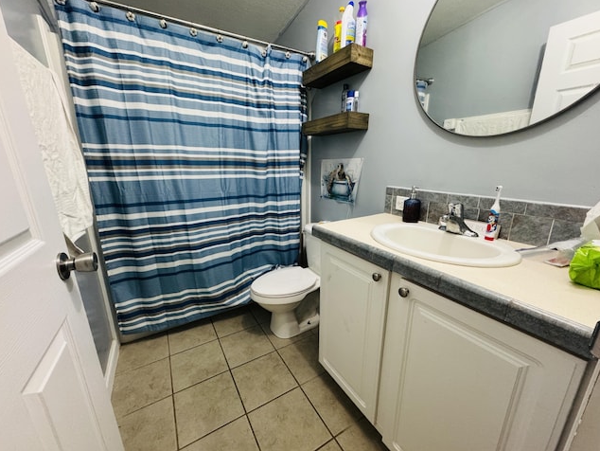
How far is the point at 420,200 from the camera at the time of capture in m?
1.19

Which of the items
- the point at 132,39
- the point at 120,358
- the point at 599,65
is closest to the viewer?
the point at 599,65

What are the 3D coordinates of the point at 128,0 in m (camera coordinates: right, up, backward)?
(-1.19, 1.56, -1.64)

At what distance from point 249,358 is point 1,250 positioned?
1376 mm

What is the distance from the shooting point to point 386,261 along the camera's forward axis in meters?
0.79

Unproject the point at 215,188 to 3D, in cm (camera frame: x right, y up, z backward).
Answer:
(-57, 25, -160)

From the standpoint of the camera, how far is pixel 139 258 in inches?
57.7

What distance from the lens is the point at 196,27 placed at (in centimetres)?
137

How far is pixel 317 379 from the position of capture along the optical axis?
4.39 ft

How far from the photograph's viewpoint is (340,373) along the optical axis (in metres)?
1.15

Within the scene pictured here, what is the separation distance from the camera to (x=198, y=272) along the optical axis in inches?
65.6

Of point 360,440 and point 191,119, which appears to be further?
point 191,119

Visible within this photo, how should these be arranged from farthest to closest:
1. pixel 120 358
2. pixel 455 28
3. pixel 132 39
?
pixel 120 358
pixel 132 39
pixel 455 28

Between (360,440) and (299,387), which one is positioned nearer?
(360,440)

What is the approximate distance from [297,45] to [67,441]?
2.38 m

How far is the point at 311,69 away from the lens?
61.1 inches

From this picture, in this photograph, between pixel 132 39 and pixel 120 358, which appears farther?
pixel 120 358

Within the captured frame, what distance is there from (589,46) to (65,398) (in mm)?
1626

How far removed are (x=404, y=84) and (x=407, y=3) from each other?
0.35 m

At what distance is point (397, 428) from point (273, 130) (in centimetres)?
175

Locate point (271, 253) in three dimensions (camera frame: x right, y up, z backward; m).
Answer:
(-0.23, -0.23, -1.94)

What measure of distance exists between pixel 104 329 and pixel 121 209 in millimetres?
686

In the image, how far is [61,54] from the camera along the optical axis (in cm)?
118
